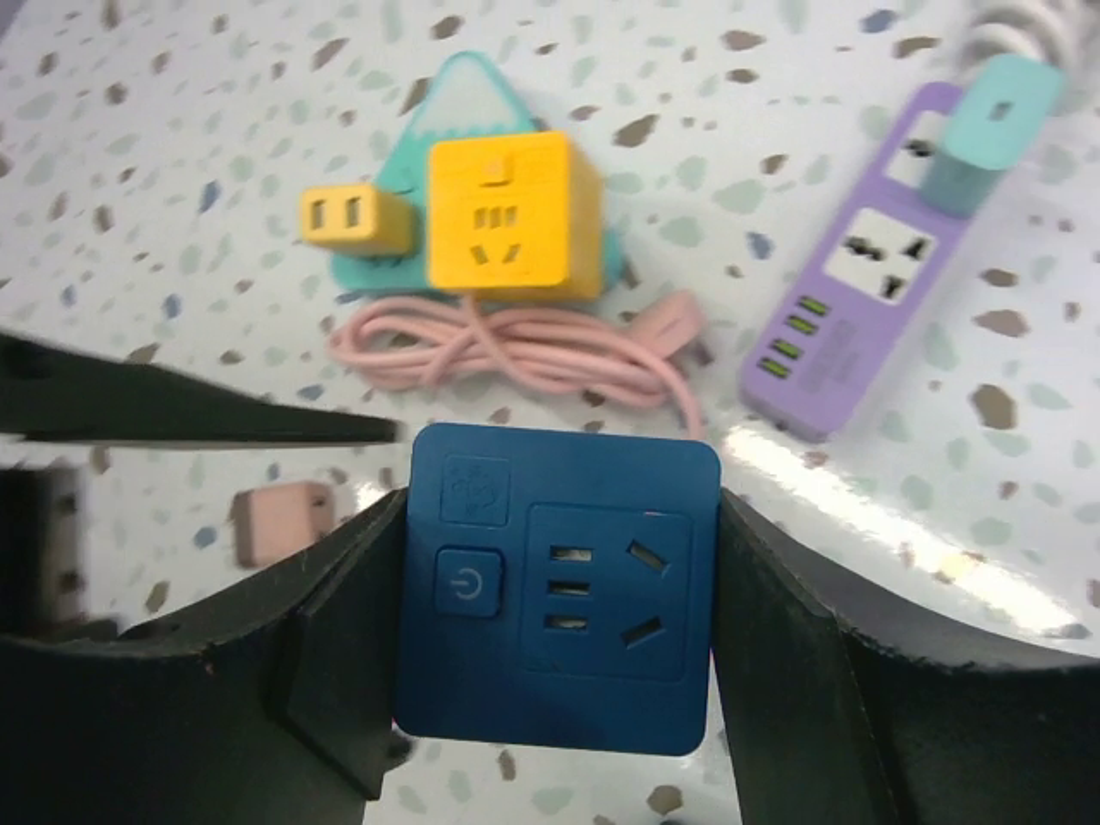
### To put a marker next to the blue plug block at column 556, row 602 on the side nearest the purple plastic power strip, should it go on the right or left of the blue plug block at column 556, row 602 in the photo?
Right.

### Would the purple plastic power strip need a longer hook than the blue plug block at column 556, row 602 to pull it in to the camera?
Yes.

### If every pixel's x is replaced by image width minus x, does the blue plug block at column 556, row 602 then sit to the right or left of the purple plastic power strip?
Right.

